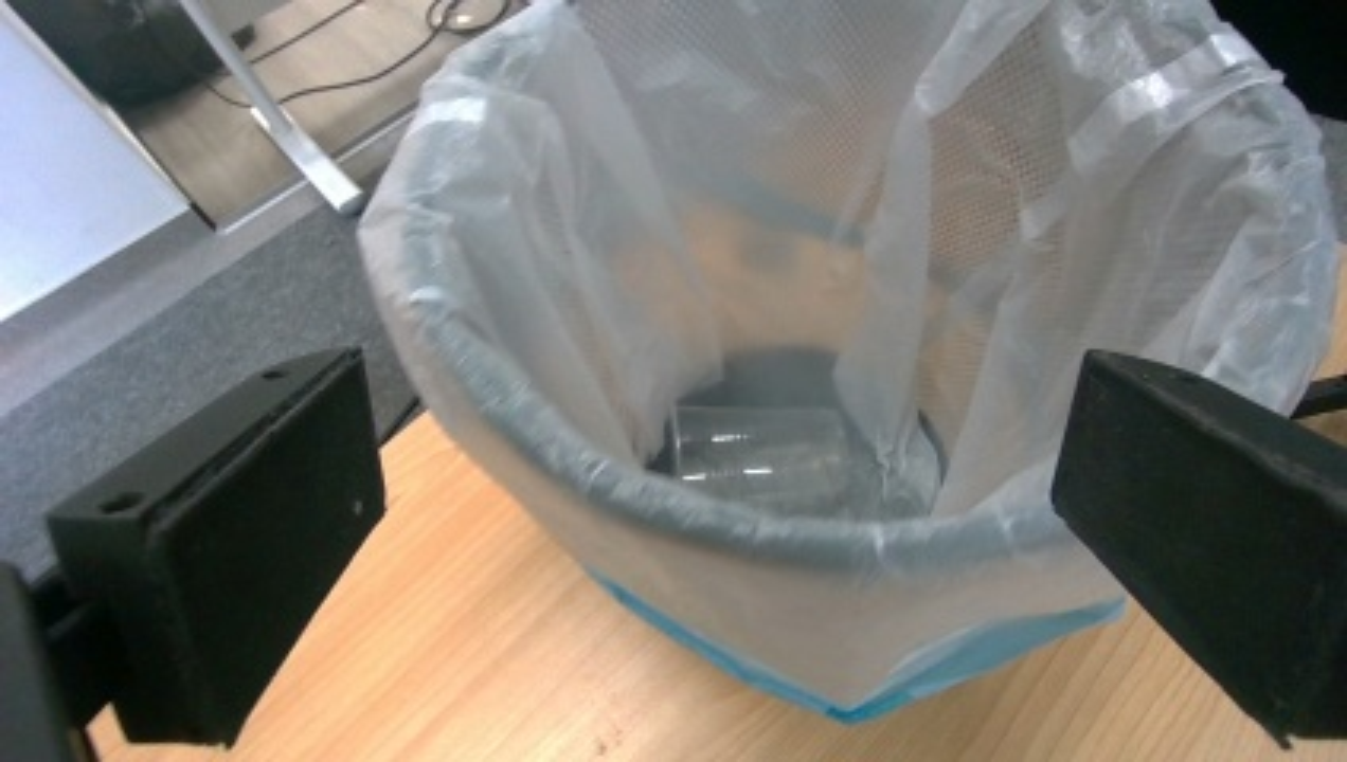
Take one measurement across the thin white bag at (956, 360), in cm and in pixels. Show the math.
Physical size ≈ 20.2 cm
Opposite edges: (401, 360), (1319, 360)
Apparent size = 1319 − 401 = 918 px
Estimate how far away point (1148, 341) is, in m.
0.202
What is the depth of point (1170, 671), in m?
0.346
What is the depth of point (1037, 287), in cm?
27.2
